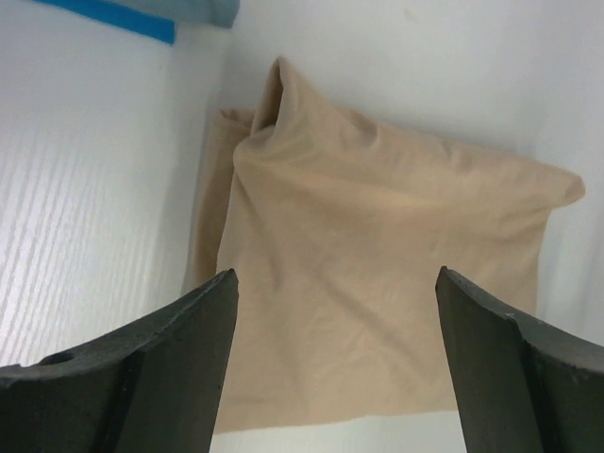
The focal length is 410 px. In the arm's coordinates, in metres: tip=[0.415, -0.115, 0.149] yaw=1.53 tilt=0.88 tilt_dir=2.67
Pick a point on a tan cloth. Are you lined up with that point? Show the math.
Tan cloth: pixel (371, 202)
Where the gripper would land if it went straight down: (261, 243)
Offset right in the picture: about 0.073 m
Offset up in the picture: about 0.023 m
Picture right, in the arm's axes = (cos(yaw), sin(yaw)) = (cos(1.53), sin(1.53)) = (0.041, 0.999)
Picture up, in the arm's axes = (-sin(yaw), cos(yaw)) = (-0.999, 0.041)
Move = offset right * picture right + offset up * picture up = 0.073 * (0.041, 0.999) + 0.023 * (-0.999, 0.041) = (-0.020, 0.074) m
New position = tip + move = (0.415, -0.115) + (-0.020, 0.074) = (0.395, -0.041) m
Distance to move = sqrt((-0.020)^2 + 0.074^2) = 0.077 m
Lined up (within 0.02 m)? 0.077 >= 0.02, so no
